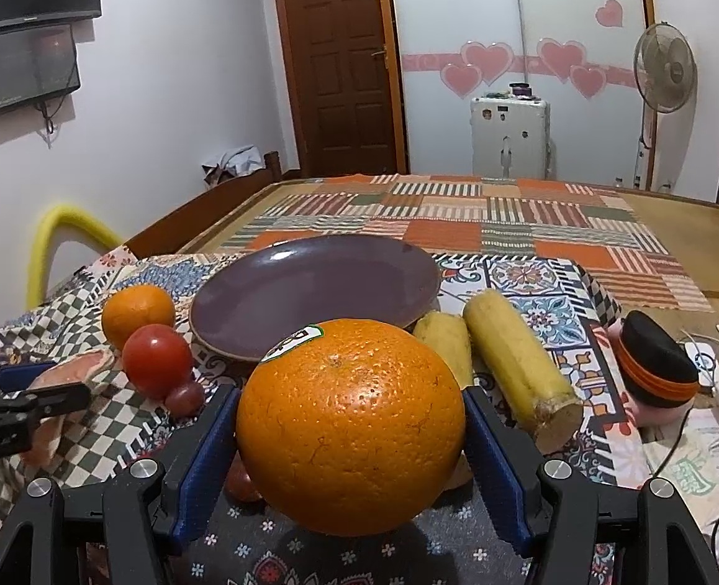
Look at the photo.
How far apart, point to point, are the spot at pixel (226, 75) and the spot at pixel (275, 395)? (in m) approx 2.493 meters
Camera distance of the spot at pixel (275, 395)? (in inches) 3.6 inches.
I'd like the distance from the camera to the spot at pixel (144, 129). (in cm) Roughly 146.0 centimeters from the viewpoint.
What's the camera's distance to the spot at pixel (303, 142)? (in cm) Maybe 283.8 centimeters.
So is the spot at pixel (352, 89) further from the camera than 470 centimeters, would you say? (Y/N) N
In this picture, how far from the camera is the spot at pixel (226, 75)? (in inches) Looks like 79.2 inches.
